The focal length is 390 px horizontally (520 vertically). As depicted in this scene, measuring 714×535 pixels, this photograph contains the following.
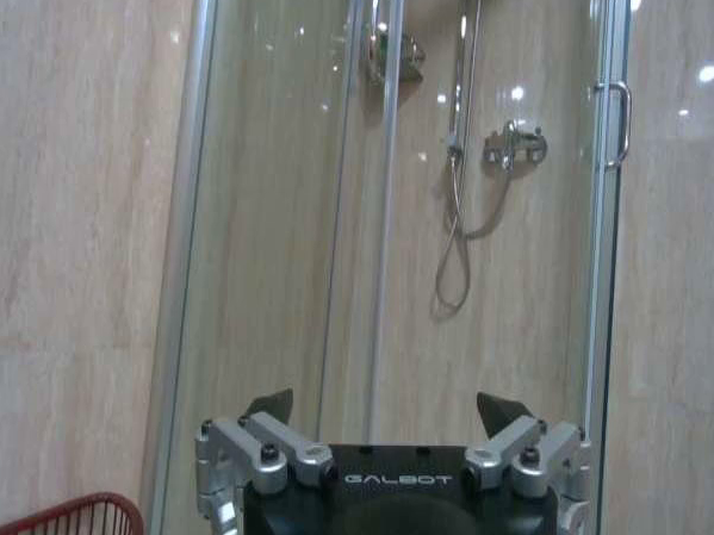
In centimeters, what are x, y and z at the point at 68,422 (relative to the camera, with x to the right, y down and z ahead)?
(-47.0, 19.0, 63.9)

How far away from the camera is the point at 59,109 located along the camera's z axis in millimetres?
613

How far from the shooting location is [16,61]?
569 millimetres

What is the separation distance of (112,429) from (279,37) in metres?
0.63

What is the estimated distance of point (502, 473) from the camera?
131mm

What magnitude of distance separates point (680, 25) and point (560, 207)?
1.674 feet

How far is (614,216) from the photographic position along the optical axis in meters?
0.82

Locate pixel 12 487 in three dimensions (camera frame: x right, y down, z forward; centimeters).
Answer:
(-50.8, 24.5, 58.2)

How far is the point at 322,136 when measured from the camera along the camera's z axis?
2.260ft

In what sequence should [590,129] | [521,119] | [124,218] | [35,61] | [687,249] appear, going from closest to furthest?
[35,61] → [124,218] → [590,129] → [687,249] → [521,119]

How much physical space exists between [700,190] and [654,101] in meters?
0.23

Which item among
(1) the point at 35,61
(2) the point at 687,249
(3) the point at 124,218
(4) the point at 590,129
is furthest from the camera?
(2) the point at 687,249

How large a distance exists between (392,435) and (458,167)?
0.74m

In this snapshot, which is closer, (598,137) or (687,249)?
(598,137)

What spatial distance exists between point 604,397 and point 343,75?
2.354ft

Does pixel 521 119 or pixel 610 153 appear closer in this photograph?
pixel 610 153

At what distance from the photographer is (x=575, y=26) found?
4.104ft

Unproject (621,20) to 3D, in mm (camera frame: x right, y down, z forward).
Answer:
(593, -414, 850)

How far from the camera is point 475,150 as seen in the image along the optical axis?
1.34m

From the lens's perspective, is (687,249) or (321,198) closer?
(321,198)

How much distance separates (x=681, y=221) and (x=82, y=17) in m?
1.44

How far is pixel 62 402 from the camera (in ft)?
2.07

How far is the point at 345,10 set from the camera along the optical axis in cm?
69.9
